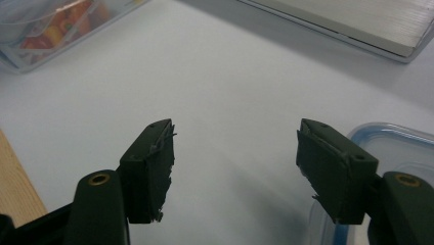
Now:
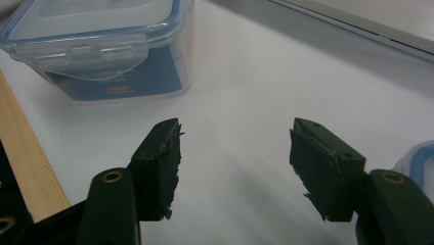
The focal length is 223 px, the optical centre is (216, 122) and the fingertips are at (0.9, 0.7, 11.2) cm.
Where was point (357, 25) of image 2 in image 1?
[318, 23]
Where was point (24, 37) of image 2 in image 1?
out of view
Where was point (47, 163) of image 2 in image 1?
[19, 165]
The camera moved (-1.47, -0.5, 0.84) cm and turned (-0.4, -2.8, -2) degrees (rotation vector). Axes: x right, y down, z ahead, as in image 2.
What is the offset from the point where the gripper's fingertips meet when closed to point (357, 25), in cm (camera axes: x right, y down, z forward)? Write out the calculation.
Same point in image 1: (318, 23)
Lens distortion: small
Without the rotation = (318, 23) rotated by (0.4, 2.8, 2) degrees = (335, 23)
Parallax in x = 335 - 357 = -22 px
Pixels from centre = 335 - 216 = 119 px
Depth = (focal length · move right - pixels from centre · move ahead) / parallax = (223 · (-1.47) - 119 · 0.84) / (-22) = (-327.81 - 99.96) / (-22) = -427.77 / (-22) = 19.4 cm
Right of the camera ≈ 12.4 cm
Down from the camera ≈ -8.6 cm
Offset = (right, down, depth) - fingertips = (12.4, -8.6, 19.4) - (0.9, 0.7, 11.2) = (11.5, -9.3, 8.2) cm
If I closed now, would that point be between the fingertips? no
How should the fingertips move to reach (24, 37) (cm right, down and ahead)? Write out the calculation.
Same point in image 1: out of view, so can't triangulate
Estimated depth ≈ 14.5 cm
Right of the camera = (x - centre x) · depth / focal length = (24 - 216) · 14.5 / 223 = -12.5 cm
Down from the camera = (y - centre y) · depth / focal length = (37 - 122) · 14.5 / 223 = -5.5 cm
Offset = (right, down, depth) - fingertips = (-12.5, -5.5, 14.5) - (0.9, 0.7, 11.2) = (-13.4, -6.2, 3.3) cm
If I closed now, would that point be between the fingertips? no
